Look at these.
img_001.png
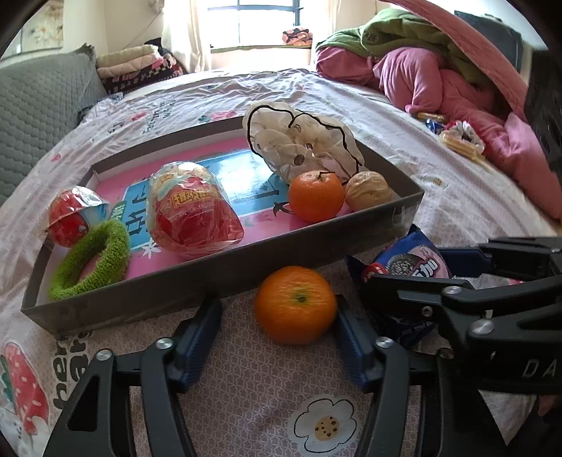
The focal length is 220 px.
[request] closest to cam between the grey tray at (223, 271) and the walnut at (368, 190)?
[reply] The grey tray
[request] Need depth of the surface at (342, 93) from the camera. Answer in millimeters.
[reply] 480 millimetres
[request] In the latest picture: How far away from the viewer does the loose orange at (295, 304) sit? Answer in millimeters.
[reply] 89 millimetres
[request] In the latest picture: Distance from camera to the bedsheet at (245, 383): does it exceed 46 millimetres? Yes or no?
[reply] Yes
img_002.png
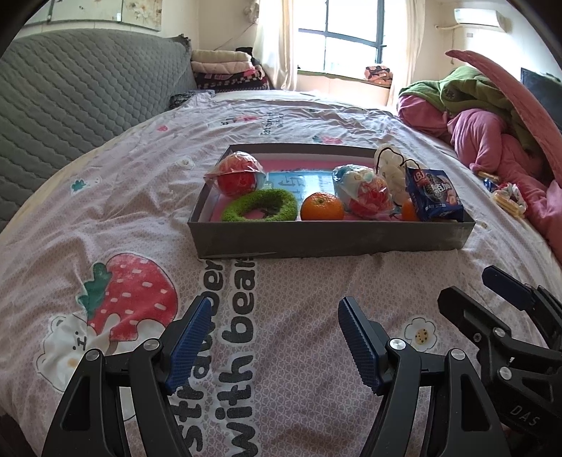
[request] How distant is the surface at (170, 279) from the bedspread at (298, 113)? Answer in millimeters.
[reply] 691 millimetres
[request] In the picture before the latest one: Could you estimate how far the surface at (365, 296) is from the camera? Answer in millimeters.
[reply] 104 millimetres
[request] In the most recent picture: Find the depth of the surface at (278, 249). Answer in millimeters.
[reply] 180 millimetres
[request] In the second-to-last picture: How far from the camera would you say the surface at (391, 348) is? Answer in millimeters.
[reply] 66 millimetres
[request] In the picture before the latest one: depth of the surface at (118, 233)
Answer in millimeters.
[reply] 126 millimetres
